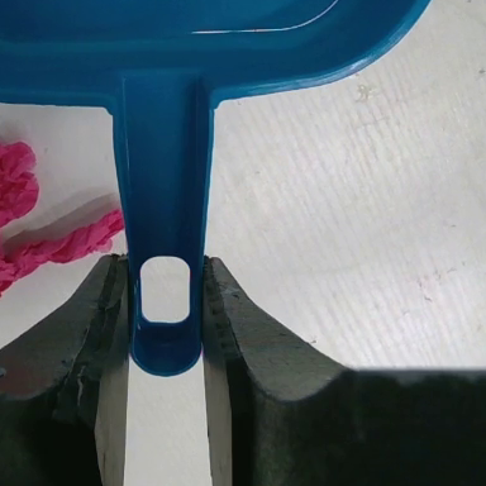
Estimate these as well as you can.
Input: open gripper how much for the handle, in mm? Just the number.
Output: 17
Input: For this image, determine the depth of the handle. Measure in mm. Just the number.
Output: 109
